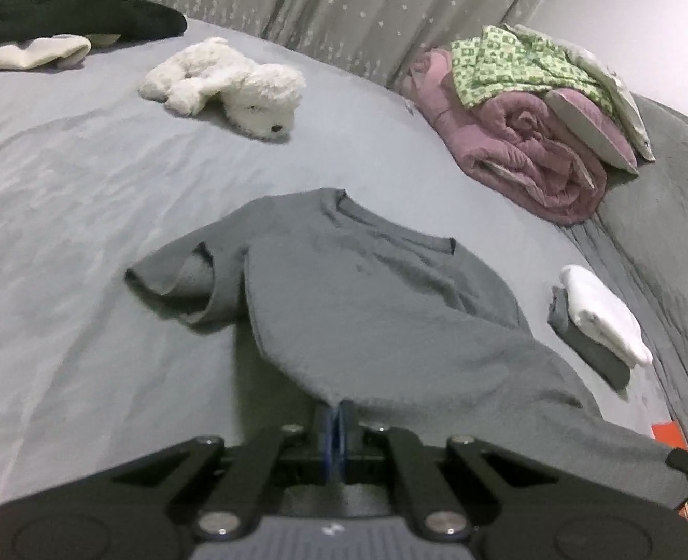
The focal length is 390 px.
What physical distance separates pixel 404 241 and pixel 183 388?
1.112 ft

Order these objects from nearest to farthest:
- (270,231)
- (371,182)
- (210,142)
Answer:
(270,231) < (210,142) < (371,182)

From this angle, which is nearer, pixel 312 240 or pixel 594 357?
pixel 312 240

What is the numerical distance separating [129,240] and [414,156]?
2.237ft

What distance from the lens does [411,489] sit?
0.069 metres

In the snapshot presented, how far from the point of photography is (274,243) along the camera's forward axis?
34.2 cm

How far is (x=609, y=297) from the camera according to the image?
0.576m

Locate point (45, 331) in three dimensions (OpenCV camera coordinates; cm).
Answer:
(-19.6, 2.9, 19.9)

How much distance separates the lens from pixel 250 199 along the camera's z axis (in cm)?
41.7

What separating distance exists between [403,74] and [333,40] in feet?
1.543

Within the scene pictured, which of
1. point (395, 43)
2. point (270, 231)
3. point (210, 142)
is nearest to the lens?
point (270, 231)

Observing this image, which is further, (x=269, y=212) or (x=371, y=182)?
(x=371, y=182)

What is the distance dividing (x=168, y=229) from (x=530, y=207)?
38.89 inches

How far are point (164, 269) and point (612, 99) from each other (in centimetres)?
117.1

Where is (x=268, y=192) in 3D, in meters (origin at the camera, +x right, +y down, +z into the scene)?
(-0.087, -0.103, 0.445)

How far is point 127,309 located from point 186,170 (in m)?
0.215

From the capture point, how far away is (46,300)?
0.702 ft

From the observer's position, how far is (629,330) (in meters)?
0.520

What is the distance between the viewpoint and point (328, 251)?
385mm

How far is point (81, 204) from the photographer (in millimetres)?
292

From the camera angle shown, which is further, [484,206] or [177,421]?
[484,206]

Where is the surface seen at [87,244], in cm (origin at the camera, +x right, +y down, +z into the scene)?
(-20.8, -3.4, 26.7)

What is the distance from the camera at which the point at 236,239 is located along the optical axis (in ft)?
1.099
